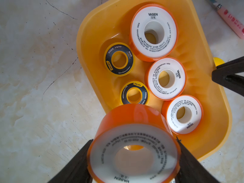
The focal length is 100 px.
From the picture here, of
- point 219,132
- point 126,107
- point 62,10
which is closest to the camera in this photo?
point 126,107

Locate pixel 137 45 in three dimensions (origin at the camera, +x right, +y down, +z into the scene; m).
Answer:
(0.022, -0.061, 0.140)

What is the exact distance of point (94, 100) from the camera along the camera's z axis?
20.3cm

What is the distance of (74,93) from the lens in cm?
20.2

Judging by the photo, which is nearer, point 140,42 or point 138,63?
point 140,42

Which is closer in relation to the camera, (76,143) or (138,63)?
(138,63)

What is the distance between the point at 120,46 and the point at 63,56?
10.7 centimetres

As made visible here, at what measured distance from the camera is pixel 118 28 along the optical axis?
17.1 cm

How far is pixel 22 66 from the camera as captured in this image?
19.8 cm

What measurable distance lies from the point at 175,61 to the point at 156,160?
0.477ft

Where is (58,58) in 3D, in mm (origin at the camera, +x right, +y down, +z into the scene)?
(-112, -55, 194)

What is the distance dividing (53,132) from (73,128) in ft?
0.126

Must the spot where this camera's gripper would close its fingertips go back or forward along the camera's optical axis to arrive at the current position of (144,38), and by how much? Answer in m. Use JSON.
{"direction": "forward", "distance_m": 0.041}

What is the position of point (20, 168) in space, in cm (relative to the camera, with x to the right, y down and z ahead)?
(-19.4, 13.9, 22.3)

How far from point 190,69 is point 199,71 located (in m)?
0.015

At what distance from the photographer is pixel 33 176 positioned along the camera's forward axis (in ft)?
0.739

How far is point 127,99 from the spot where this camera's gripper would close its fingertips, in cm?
9.2

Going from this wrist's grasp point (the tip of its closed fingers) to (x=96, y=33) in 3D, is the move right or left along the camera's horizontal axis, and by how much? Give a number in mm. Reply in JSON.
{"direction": "left", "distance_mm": 46}

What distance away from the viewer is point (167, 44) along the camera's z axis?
138mm

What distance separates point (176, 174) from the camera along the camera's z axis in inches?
2.97

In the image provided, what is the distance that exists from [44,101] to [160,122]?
21.6 centimetres

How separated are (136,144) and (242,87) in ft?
0.462

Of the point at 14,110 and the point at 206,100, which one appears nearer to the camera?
the point at 206,100

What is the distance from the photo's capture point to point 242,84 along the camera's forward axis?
0.355 feet

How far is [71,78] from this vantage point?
198 mm

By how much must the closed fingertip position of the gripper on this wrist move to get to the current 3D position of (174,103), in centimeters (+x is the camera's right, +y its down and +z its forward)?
(8.5, -2.7, 7.9)

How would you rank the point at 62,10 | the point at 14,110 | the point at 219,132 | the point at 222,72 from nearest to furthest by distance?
1. the point at 222,72
2. the point at 219,132
3. the point at 62,10
4. the point at 14,110
